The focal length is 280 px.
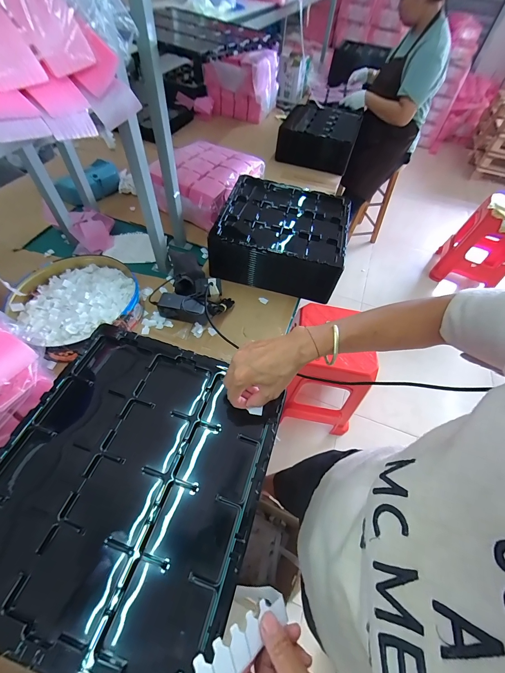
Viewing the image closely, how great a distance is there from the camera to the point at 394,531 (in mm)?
222

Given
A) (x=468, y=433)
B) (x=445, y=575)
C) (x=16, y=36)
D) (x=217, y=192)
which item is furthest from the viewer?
(x=217, y=192)

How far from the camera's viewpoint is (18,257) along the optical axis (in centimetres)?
85.9

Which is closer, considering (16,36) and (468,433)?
(468,433)

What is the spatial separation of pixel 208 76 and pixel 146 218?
3.553 ft

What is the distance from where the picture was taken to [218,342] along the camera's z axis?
74.6cm

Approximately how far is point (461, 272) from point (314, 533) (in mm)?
2080

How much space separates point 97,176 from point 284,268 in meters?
0.776

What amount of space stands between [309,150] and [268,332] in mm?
1046

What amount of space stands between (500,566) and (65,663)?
0.383 metres

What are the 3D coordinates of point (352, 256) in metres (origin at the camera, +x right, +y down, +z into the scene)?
(0.721, -0.577, 2.026)

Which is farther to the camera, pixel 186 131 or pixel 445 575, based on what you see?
pixel 186 131

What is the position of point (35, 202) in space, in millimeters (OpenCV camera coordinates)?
(-678, -418, 881)

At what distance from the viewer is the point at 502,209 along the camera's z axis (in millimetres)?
1615

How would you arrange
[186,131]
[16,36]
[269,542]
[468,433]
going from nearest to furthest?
[468,433], [16,36], [269,542], [186,131]

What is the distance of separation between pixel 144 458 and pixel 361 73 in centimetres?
220.4

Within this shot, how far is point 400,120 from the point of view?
58.41 inches

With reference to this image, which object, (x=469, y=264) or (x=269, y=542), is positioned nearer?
(x=269, y=542)

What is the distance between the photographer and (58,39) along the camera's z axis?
38.2 cm

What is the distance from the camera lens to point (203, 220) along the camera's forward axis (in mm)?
951

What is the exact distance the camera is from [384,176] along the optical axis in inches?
67.88

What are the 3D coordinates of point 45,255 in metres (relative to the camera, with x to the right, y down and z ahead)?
(-0.638, -0.251, 0.868)

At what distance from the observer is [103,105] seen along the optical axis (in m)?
0.460
